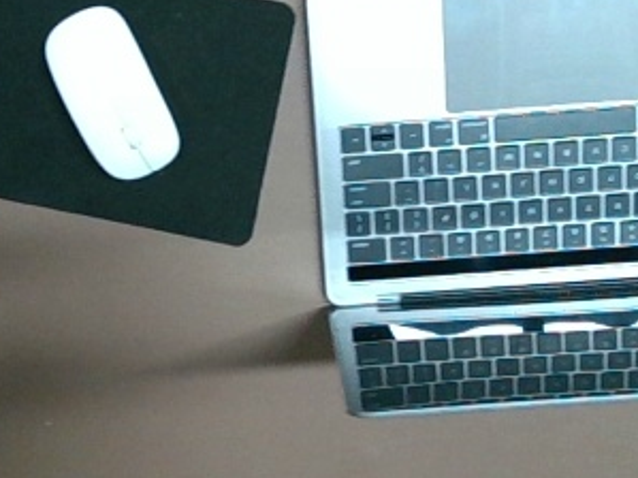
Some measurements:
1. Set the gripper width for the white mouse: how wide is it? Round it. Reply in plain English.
About 6 centimeters across.
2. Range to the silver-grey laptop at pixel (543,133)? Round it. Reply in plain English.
The silver-grey laptop at pixel (543,133) sits about 53 centimeters away.
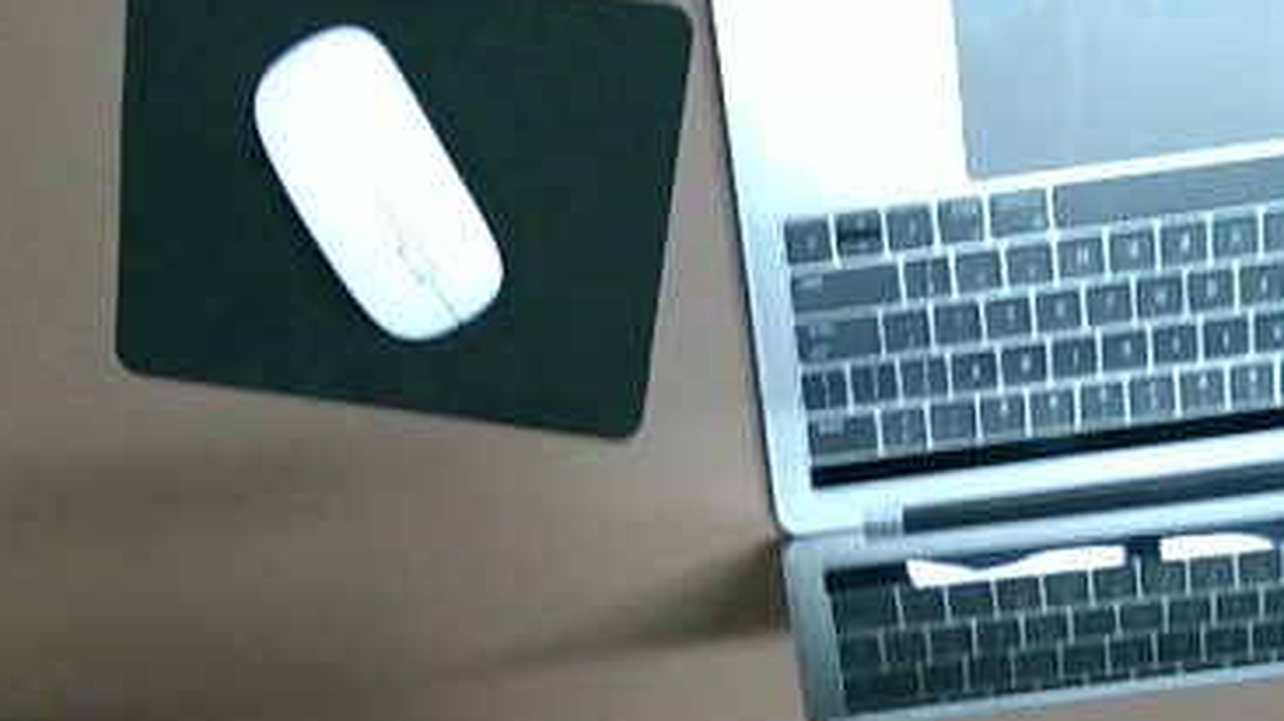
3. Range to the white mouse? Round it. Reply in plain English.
The white mouse sits about 48 centimeters away.
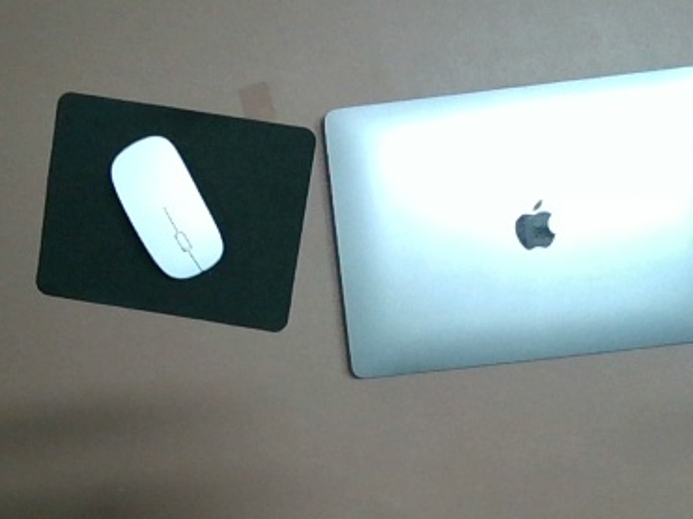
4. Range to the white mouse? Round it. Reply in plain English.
The white mouse sits about 55 centimeters away.
